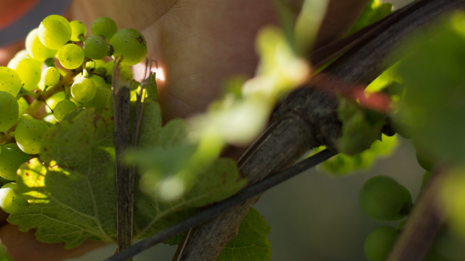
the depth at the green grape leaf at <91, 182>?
around 23.2 cm
